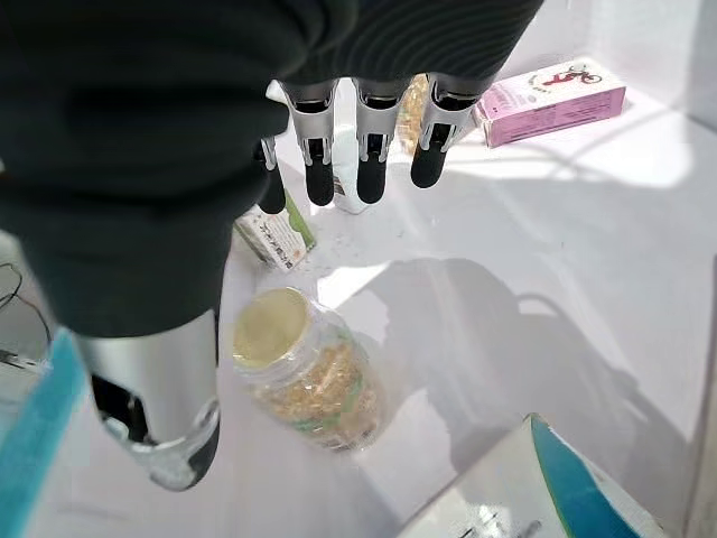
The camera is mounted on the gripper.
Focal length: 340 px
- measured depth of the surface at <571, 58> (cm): 33
